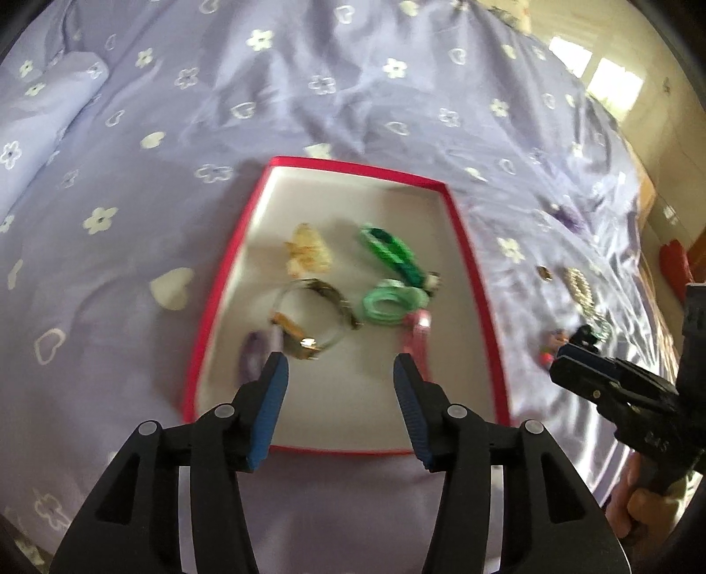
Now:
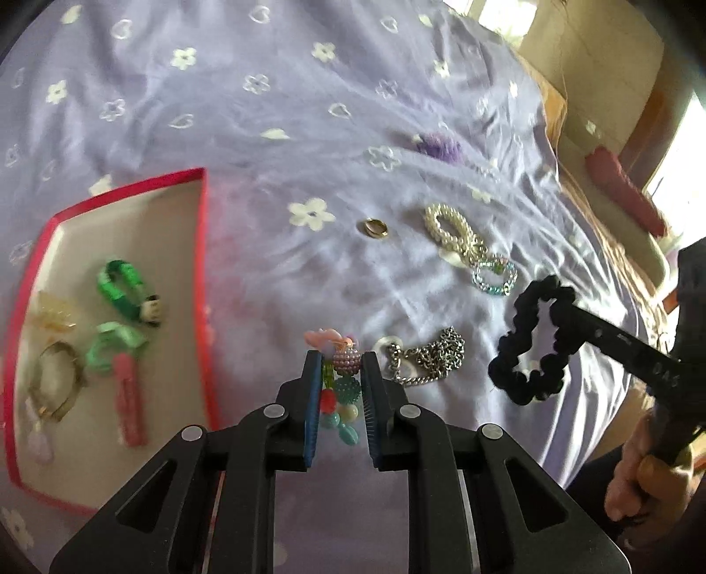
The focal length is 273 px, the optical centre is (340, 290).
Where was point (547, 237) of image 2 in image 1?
[626, 310]
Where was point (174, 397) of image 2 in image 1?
[449, 352]
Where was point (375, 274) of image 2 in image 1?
[547, 304]
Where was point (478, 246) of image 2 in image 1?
[591, 304]
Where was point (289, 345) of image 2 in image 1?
[513, 337]
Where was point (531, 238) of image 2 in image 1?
[617, 308]
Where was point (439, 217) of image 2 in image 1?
[575, 277]
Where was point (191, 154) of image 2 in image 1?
[415, 163]
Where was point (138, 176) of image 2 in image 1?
[366, 160]
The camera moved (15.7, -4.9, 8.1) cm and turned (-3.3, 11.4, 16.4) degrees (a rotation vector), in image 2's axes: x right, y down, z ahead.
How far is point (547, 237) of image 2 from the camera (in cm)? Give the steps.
Match in image 1: (626, 310)
Lens distortion: too large to triangulate
Depth ≈ 32.1 cm
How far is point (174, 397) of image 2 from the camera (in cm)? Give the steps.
Match in image 1: (449, 352)
Lens distortion: too large to triangulate
Depth ≈ 13.7 cm
